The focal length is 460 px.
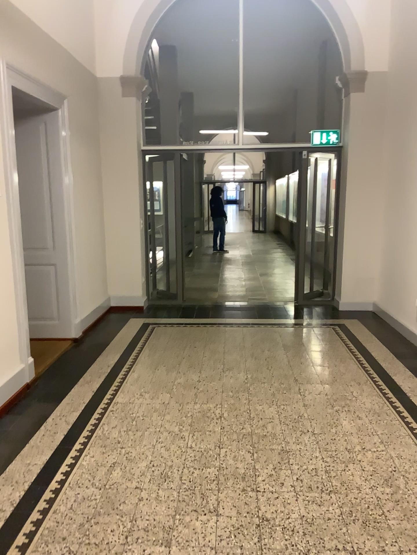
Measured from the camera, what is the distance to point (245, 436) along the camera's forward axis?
2.94 meters

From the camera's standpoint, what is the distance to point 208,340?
487 centimetres

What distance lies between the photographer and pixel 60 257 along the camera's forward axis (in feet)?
15.5

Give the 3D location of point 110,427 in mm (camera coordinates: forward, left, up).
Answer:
(3066, 642, -1034)

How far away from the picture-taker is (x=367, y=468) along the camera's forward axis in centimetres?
258

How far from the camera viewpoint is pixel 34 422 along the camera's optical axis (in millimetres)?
3123

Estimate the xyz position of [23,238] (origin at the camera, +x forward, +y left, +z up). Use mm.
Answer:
(4656, 1849, 332)

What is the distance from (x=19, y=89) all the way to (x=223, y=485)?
315cm

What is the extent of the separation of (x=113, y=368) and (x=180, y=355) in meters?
0.67

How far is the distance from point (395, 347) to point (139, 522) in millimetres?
3149

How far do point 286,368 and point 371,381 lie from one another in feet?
2.33

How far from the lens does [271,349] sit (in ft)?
15.0

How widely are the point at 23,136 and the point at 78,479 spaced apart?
10.2ft

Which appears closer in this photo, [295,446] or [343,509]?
[343,509]

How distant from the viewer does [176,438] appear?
293cm

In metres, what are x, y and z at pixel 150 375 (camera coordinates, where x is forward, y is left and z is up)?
(3.94, 0.49, -0.89)

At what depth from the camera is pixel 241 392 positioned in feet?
11.8

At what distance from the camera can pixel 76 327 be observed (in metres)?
4.90

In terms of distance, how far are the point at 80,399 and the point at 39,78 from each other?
2.76 meters
